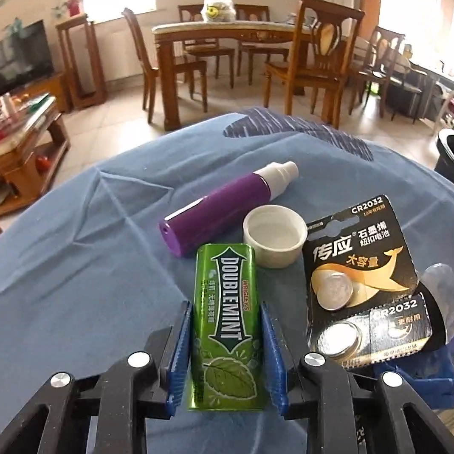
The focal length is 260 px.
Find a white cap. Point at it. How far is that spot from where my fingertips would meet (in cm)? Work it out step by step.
Where the fingertips would meet: at (222, 317), depth ≈ 13.1 cm
White cap: at (274, 236), depth ≈ 14.7 cm
Ahead = object depth − fingertip depth = 14.7 − 13.1 = 1.6 cm
Right of the fingertips ≈ 3.0 cm
Down from the fingertips ≈ -4.2 cm
Distance = √(ahead² + right² + down²) = √(1.6² + 3.0² + (-4.2)²) = 5.4 cm
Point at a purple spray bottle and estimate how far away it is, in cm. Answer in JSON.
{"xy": [221, 215], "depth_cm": 15.1}
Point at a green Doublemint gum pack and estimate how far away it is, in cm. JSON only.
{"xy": [224, 279], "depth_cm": 11.8}
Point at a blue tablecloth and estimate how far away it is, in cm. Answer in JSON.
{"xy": [60, 287], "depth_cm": 13.7}
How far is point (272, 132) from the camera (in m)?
0.23
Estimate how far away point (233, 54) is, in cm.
208.9
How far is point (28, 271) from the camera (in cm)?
14.1
